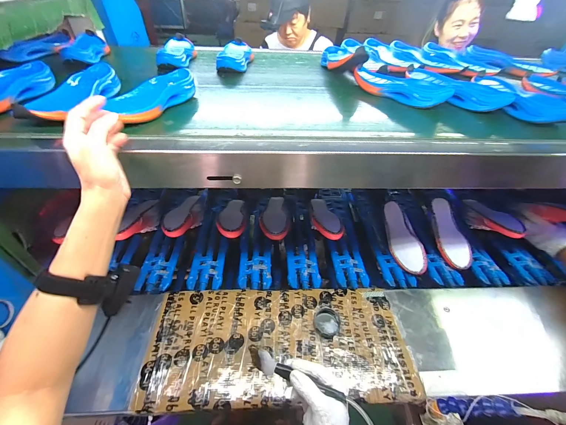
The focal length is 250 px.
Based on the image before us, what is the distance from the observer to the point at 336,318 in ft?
1.949

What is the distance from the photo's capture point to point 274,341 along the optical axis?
0.562 m

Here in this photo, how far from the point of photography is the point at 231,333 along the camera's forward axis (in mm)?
574

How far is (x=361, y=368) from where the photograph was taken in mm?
532

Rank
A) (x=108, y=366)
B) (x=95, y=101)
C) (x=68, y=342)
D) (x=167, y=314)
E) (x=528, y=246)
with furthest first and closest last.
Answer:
1. (x=528, y=246)
2. (x=108, y=366)
3. (x=167, y=314)
4. (x=95, y=101)
5. (x=68, y=342)

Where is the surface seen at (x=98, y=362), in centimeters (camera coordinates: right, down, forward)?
(-54.2, 44.1, 74.3)

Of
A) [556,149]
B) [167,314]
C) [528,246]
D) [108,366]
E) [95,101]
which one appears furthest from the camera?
[528,246]

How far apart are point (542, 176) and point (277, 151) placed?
852 millimetres

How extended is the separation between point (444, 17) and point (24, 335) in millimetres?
1656

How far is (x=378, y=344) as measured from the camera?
1.858ft

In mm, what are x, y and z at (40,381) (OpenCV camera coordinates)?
(-260, 181, 271)

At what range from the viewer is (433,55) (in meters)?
0.842

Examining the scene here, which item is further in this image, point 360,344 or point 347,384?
point 360,344

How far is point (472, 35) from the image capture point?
1120 millimetres

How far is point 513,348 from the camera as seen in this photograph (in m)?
0.863

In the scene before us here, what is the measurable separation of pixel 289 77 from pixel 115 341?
0.952 m

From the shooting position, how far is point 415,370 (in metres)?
0.533

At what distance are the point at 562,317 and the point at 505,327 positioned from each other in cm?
15.3

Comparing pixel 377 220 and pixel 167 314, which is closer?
pixel 167 314

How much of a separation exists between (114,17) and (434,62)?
1110 mm

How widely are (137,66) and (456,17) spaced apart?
4.442 ft

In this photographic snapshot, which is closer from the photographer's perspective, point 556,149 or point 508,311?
point 556,149

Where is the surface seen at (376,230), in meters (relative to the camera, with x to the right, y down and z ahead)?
(0.313, 0.060, 0.849)
